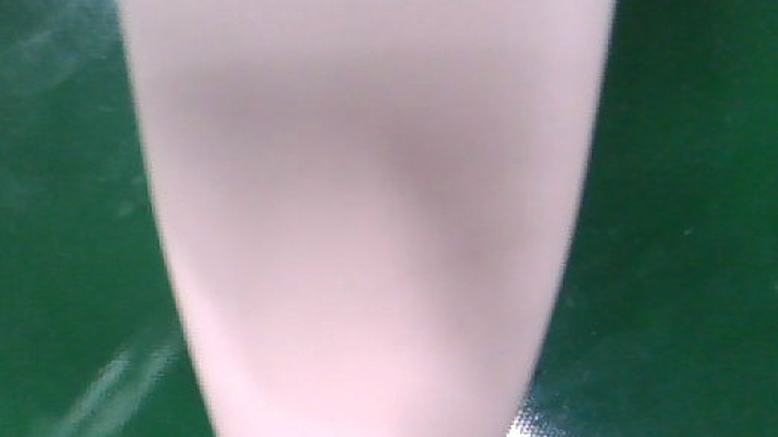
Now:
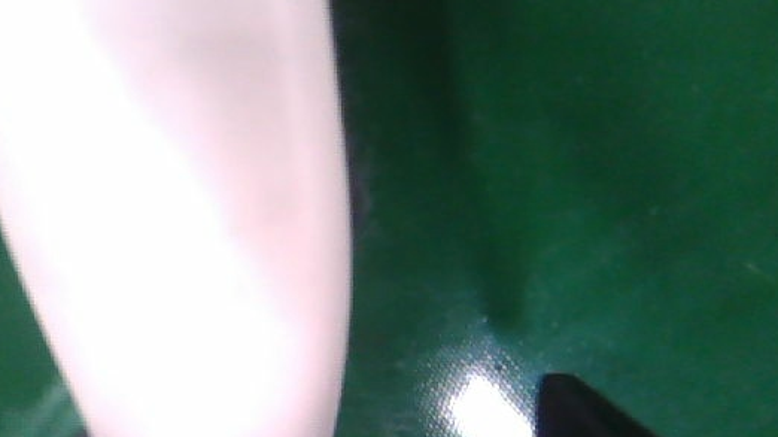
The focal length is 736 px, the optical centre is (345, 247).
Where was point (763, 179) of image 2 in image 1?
out of view
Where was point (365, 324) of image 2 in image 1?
hidden
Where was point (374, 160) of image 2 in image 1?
hidden
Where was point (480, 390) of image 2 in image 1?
hidden
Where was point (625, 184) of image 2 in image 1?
[662, 205]
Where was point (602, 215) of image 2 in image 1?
[640, 233]
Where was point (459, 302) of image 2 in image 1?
hidden
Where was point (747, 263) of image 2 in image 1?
[774, 283]
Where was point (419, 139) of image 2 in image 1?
hidden
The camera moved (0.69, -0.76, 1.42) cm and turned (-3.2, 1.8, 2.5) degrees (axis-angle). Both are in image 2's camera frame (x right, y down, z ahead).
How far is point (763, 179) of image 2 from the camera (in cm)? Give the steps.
In image 1: out of view, so can't triangulate
Estimated depth ~ 13.0 cm
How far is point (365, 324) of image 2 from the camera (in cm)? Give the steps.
In image 1: hidden, so can't triangulate
Estimated depth ~ 14.4 cm
